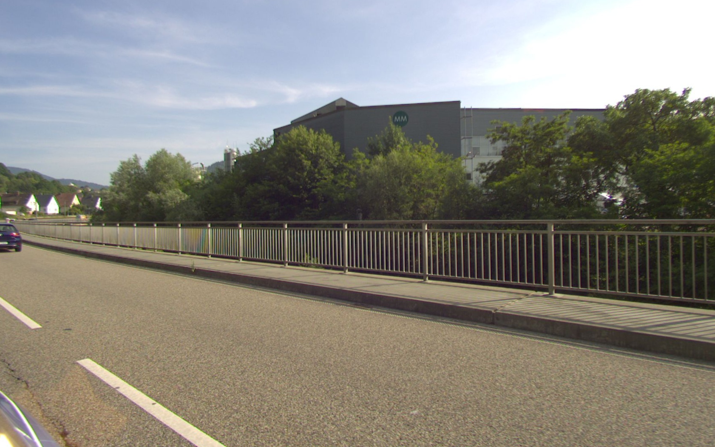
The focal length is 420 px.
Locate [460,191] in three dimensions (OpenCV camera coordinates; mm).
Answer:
(7780, -2344, 31910)

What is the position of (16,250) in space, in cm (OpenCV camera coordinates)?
(-1580, 119, 1986)

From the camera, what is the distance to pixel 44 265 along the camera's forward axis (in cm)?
1538

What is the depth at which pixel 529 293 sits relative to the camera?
31.0 metres

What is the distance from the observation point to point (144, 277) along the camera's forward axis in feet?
38.4

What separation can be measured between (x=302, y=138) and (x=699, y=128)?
3785 cm

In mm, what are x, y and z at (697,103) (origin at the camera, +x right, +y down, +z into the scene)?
(23176, -7963, 28438)

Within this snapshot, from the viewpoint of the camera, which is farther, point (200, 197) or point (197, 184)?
point (197, 184)

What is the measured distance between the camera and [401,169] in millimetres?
38130

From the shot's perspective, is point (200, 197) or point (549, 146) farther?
point (200, 197)

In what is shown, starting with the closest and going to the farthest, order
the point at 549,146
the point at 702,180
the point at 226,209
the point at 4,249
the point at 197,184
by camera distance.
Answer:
the point at 4,249 → the point at 702,180 → the point at 549,146 → the point at 226,209 → the point at 197,184

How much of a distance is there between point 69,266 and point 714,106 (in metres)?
37.1

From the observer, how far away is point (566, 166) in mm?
33493

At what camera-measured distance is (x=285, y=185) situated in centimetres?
4981

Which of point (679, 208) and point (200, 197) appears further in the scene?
point (200, 197)

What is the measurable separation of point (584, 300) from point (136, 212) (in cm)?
6566

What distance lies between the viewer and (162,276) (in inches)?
458

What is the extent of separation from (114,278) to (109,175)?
3001 inches

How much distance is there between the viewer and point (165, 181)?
230ft

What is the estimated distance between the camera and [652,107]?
3028 cm

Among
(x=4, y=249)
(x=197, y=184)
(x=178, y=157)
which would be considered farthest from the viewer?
(x=178, y=157)

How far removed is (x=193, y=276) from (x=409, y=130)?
44821 mm

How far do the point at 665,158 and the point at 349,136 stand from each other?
3627 cm
